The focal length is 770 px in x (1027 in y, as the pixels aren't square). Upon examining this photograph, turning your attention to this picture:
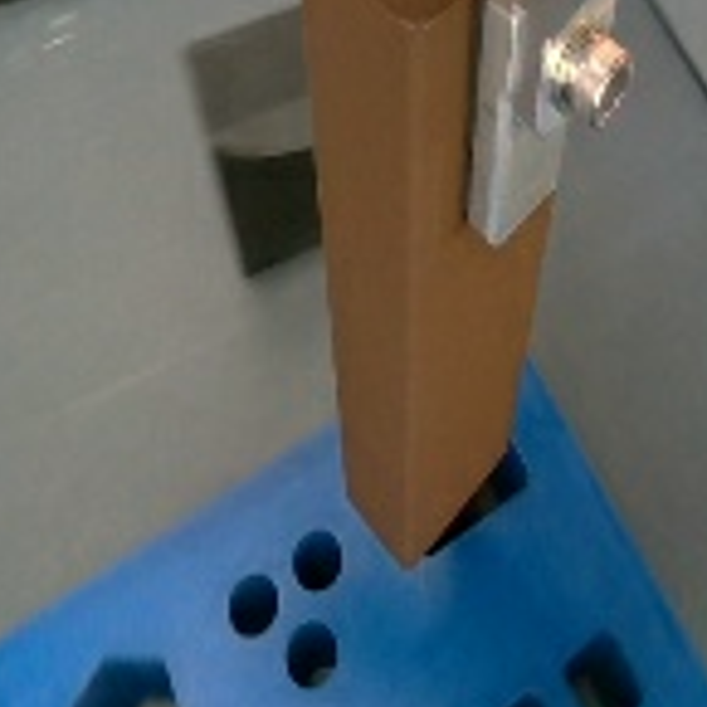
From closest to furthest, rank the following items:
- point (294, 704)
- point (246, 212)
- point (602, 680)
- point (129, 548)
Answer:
point (294, 704) < point (602, 680) < point (129, 548) < point (246, 212)

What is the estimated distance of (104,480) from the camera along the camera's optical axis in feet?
1.22

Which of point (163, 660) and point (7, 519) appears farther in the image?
point (7, 519)

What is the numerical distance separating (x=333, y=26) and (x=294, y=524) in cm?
20.1

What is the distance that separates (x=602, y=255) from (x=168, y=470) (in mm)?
236

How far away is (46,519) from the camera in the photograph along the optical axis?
365 millimetres

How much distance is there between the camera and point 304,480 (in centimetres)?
30.8

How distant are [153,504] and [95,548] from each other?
29 mm

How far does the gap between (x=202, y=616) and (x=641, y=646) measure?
0.526 feet

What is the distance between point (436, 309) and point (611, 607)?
160mm

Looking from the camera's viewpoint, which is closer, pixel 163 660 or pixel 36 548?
pixel 163 660

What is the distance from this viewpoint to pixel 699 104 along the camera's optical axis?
437mm

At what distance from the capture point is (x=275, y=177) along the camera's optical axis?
37.2cm

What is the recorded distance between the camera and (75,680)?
0.933 feet

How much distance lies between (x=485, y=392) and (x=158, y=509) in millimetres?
207

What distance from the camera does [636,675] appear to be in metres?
0.27

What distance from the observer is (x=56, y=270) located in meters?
0.42

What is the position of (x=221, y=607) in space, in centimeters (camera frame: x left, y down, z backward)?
(4.8, 7.0, -29.1)

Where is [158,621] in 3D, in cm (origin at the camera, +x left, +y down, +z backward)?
(7.1, 7.4, -29.0)

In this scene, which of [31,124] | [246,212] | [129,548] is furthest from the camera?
[31,124]

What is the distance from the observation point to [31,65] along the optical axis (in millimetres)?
490

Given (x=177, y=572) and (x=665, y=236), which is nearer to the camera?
(x=177, y=572)

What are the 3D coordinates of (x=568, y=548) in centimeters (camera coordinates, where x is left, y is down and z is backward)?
(-8.2, 5.6, -28.8)
